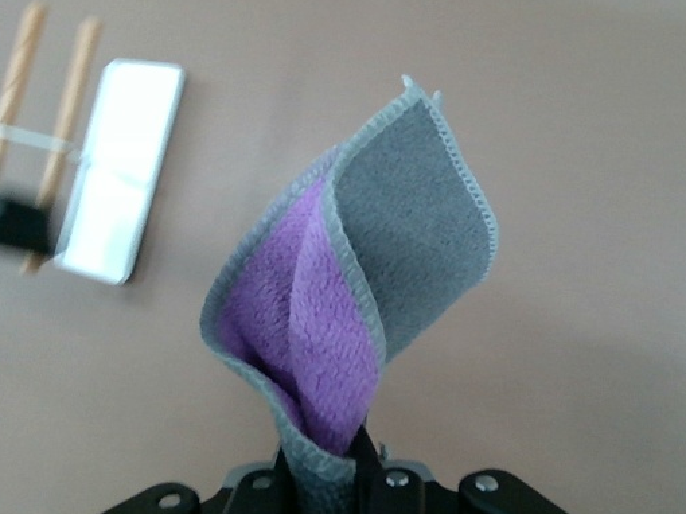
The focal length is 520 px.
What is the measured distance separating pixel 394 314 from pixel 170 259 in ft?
1.412

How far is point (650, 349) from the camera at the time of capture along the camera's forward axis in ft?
1.237

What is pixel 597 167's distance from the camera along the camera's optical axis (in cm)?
40.0

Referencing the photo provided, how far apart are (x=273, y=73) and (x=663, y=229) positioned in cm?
38.0

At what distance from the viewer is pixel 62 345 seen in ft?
1.908

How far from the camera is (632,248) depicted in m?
0.386

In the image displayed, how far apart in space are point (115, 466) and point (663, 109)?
0.596 metres

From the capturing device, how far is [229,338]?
15.3 centimetres

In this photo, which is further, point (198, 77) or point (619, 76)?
point (198, 77)

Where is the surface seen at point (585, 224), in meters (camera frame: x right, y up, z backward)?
(0.191, 0.026, -0.399)

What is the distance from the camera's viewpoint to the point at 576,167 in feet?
1.331

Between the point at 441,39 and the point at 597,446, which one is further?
the point at 441,39

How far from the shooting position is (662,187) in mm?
383

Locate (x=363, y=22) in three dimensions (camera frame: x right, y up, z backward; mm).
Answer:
(20, 225, -491)

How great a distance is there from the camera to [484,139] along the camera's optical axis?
435mm

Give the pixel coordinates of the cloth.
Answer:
(362, 298)

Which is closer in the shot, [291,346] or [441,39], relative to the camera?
[291,346]

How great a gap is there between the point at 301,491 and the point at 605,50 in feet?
1.386
